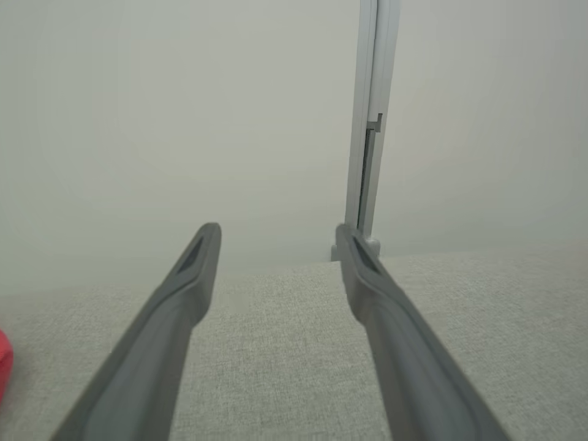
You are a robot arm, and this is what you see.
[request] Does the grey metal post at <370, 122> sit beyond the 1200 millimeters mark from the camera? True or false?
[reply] False
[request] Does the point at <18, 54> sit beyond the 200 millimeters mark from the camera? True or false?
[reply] True
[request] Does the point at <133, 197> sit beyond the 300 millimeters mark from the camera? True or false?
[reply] True
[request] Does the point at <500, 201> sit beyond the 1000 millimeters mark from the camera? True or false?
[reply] False
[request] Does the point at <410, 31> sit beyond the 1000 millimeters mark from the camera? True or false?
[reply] False
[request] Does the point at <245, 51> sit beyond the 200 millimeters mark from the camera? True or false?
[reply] True
